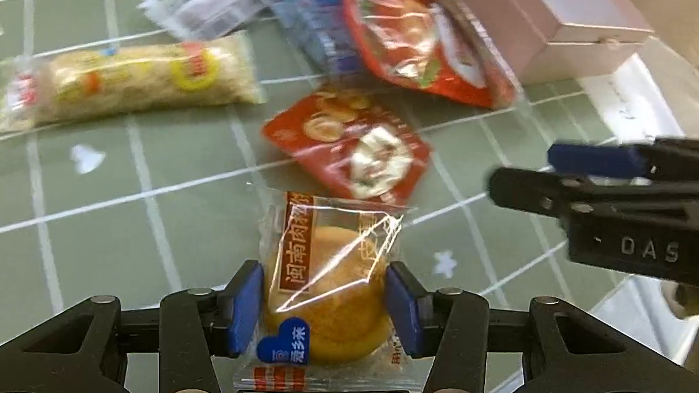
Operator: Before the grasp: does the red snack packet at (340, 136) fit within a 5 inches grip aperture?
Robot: Yes.
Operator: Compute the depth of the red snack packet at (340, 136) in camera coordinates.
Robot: 20.8 centimeters.
